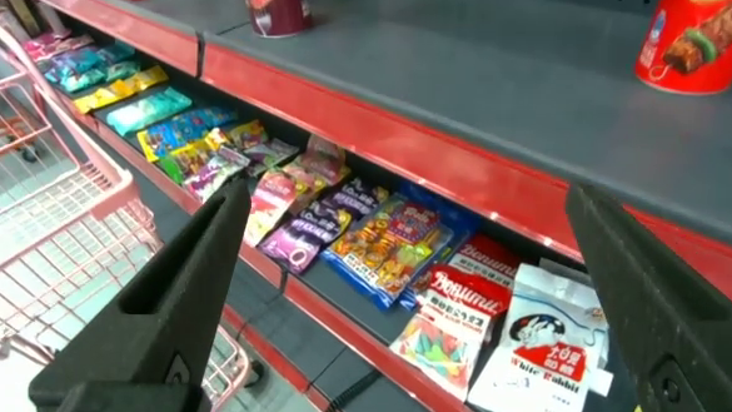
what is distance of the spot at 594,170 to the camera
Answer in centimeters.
24.7
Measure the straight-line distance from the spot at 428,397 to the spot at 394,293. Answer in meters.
0.156
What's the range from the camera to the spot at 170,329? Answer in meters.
0.079
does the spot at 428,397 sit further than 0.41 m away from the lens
yes
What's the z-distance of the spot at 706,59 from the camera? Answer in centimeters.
28.6
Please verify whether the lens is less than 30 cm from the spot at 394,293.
no
